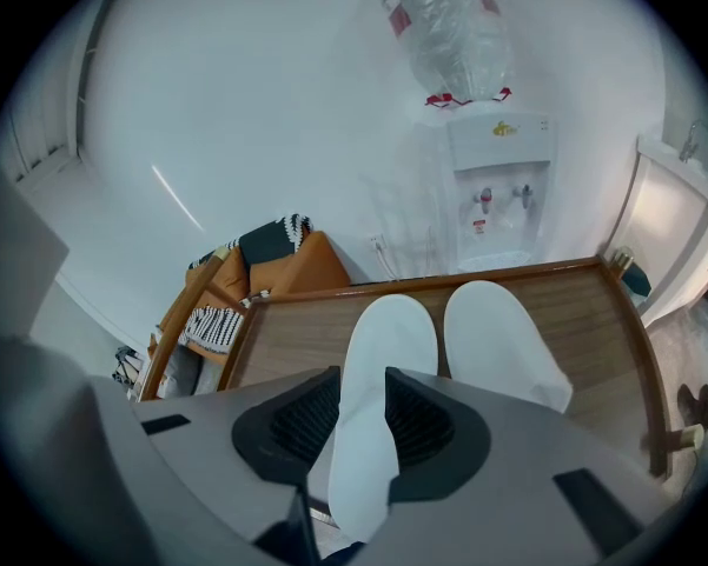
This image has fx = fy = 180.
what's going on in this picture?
a gripper is reaching over a brown surface with a raised rim, where a pair of white slipper-like items lies in front of a water dispenser.
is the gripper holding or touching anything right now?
its jaws are open on either side of one of the white slipper-like items, but it doesn't look gripped.
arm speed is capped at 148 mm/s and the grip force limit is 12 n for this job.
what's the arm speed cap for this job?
148 mm/s
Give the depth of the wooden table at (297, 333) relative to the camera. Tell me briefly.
28.4 cm.
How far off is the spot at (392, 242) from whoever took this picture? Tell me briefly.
83.1 cm, roughly.
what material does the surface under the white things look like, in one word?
wood
